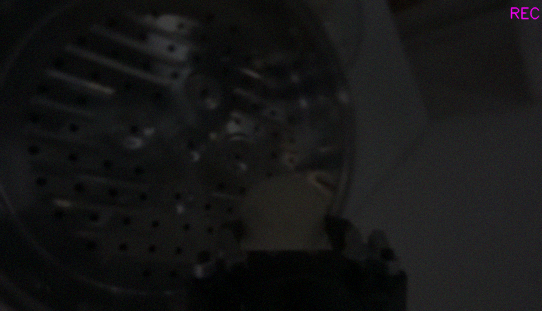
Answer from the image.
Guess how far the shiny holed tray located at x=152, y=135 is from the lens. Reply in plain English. The shiny holed tray located at x=152, y=135 appears at a camera distance of 10.0 in.
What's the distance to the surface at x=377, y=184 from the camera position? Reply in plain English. The camera sees the surface at x=377, y=184 at a depth of 25.2 in.
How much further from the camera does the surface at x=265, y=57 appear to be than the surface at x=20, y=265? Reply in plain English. Taking the surface at x=20, y=265 as the reference, the surface at x=265, y=57 is farther away by 4.5 in.
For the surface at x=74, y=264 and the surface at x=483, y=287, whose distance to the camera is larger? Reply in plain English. Between the surface at x=483, y=287 and the surface at x=74, y=264, the one that lies farther from the camera is the surface at x=483, y=287.
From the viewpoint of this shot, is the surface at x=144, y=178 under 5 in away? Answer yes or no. No.
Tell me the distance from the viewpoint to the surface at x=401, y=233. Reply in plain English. The surface at x=401, y=233 sits 20.4 in from the camera.
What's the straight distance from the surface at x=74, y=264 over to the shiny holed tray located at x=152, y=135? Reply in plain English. The Euclidean distance from the surface at x=74, y=264 to the shiny holed tray located at x=152, y=135 measures 4.9 in.
